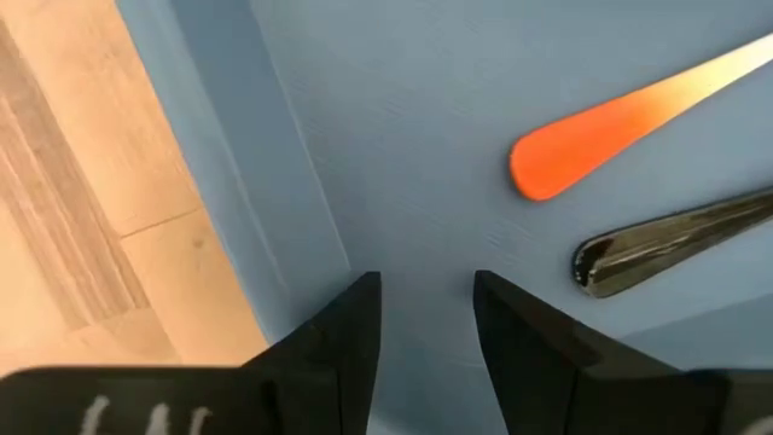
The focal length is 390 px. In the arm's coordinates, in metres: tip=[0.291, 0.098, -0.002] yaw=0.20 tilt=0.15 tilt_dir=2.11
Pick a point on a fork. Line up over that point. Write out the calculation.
Fork: at (628, 115)
Going straight down, the gripper lands at: (425, 281)
Error right in the image ≈ 0.049 m
Error up in the image ≈ 0.046 m
Image right, in the arm's axes = (cos(yaw), sin(yaw)) = (cos(0.20), sin(0.20)) = (0.980, 0.199)
Image up, in the arm's axes = (-sin(yaw), cos(yaw)) = (-0.199, 0.980)
Move = error right × image right + error up × image up = 0.049 × (0.980, 0.199) + 0.046 × (-0.199, 0.980) = (0.039, 0.055) m
Goal = tip + move = (0.291, 0.098) + (0.039, 0.055) = (0.330, 0.153) m
Length of the move = √(0.039² + 0.055²) = 0.067 m
Lined up already (within 0.02 m)? 0.067 ≥ 0.02, so no
